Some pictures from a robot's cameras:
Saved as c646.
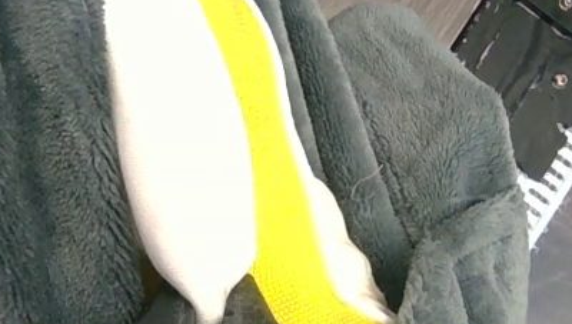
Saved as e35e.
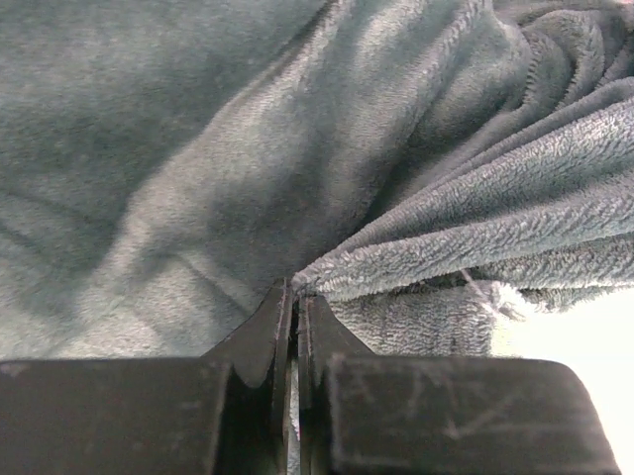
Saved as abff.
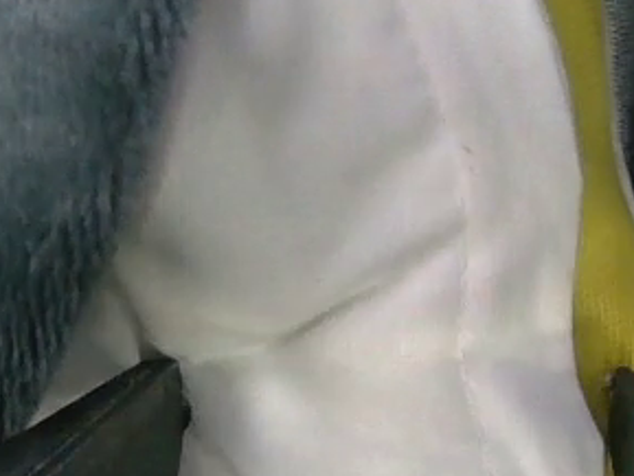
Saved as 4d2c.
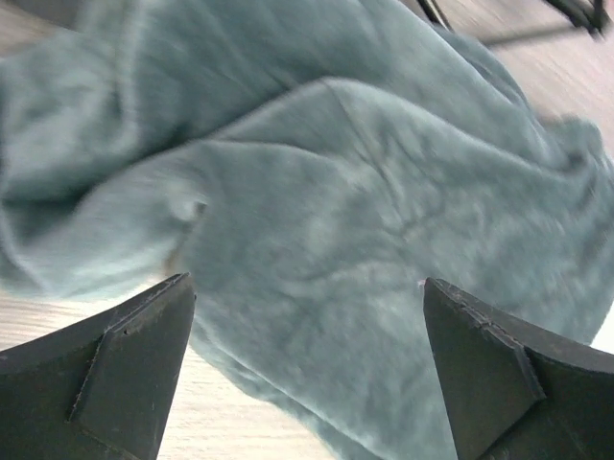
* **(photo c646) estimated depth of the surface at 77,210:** 4.8 inches.
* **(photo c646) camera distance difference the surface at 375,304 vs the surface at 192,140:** 1.6 inches.
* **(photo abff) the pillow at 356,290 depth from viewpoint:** 5.3 inches.
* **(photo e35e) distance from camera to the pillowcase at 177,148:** 5.6 inches.
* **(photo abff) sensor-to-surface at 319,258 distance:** 5.2 inches.
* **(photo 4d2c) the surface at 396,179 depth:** 14.1 inches.
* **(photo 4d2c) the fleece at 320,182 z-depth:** 13.1 inches.
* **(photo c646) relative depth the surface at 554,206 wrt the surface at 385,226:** 11.0 inches.
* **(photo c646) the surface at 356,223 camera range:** 7.5 inches.
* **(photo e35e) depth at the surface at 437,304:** 5.7 inches.
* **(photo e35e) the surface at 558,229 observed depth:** 5.2 inches.
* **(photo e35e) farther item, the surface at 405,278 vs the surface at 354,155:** The surface at 354,155.
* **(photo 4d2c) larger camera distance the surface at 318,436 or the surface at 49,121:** The surface at 318,436.
